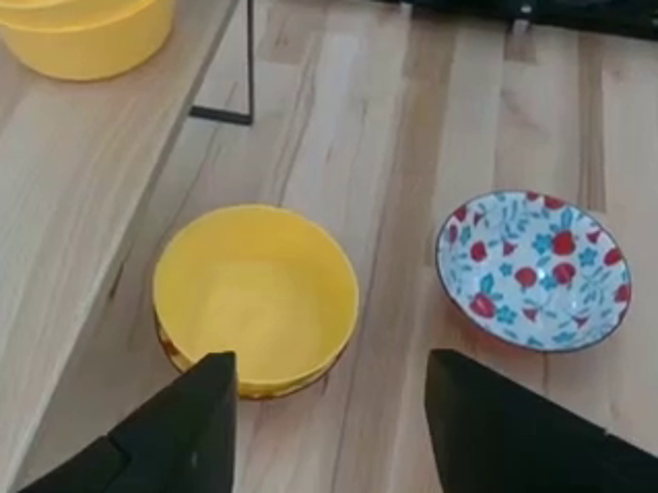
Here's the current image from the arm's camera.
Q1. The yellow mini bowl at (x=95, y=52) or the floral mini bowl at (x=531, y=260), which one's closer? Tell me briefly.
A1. I'd say the yellow mini bowl.

